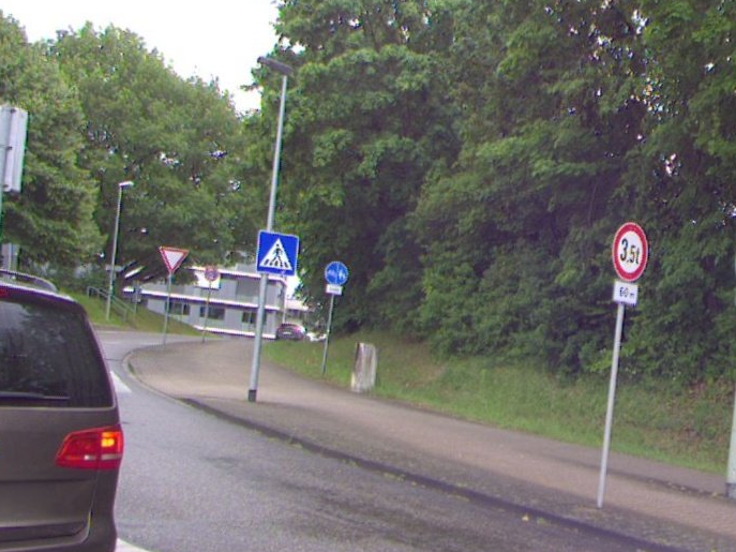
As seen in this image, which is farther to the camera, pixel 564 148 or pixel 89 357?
pixel 564 148

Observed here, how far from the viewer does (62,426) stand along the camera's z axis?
15.9 ft

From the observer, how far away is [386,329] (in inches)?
1530

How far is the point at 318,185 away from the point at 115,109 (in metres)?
48.2

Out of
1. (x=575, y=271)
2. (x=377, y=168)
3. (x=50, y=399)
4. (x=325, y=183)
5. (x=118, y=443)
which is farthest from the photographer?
(x=377, y=168)

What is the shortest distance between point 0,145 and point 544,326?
88.2ft

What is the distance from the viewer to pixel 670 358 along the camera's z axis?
20.2 metres

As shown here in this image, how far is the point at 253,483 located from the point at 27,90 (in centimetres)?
5138

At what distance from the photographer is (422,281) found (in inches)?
1257

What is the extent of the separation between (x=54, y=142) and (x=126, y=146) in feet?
65.4

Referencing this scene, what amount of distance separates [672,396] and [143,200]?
5941 centimetres

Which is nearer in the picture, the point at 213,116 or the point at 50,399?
the point at 50,399

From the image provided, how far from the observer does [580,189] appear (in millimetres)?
21393

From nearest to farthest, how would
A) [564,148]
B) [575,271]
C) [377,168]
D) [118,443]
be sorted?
[118,443], [564,148], [575,271], [377,168]

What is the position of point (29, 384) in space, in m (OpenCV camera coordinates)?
(-1.43, 0.46, 4.89)

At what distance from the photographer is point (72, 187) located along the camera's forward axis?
192ft

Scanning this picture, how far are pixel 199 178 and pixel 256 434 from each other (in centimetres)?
6720

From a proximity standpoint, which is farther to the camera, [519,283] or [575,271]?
[519,283]

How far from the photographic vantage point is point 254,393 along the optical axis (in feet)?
75.7

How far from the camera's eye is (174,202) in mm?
77610

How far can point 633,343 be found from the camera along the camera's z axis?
68.5ft

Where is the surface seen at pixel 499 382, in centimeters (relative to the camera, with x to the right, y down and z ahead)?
(308, 235, 2442)

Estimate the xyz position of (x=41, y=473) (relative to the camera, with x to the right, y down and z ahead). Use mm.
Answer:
(-1353, 813, 4750)
